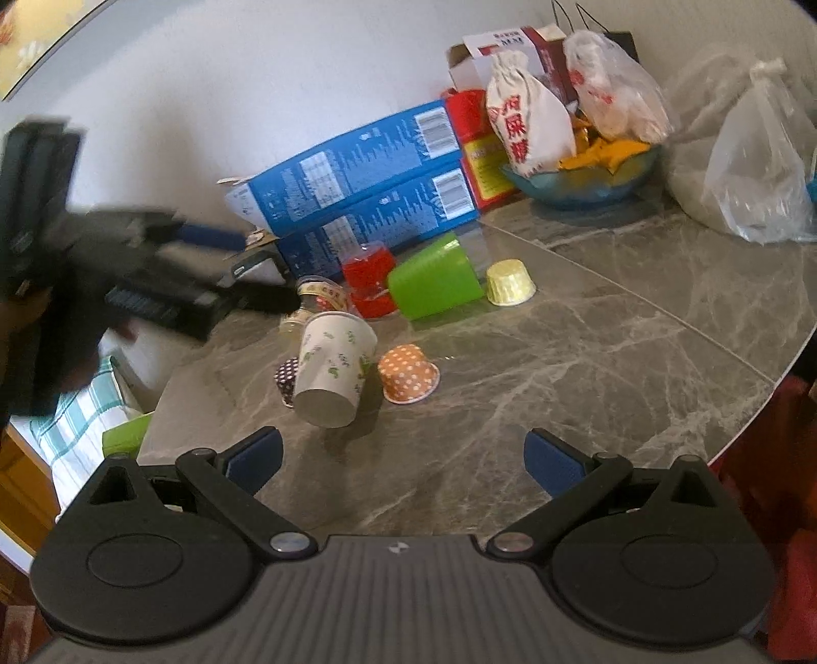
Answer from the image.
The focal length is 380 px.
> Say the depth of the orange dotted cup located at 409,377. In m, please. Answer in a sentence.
Looking through the camera, the orange dotted cup located at 409,377 is about 0.296 m away.
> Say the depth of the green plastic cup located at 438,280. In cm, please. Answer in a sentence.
The green plastic cup located at 438,280 has a depth from the camera of 36.3 cm.
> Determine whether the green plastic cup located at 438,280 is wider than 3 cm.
Yes.
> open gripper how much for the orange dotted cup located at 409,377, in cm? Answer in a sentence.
To fit around the orange dotted cup located at 409,377, the fingers should spread 4.7 cm.
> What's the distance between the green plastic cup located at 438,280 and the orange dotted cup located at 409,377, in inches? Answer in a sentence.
Measured in 3D, the distance from the green plastic cup located at 438,280 to the orange dotted cup located at 409,377 is 4.5 in.
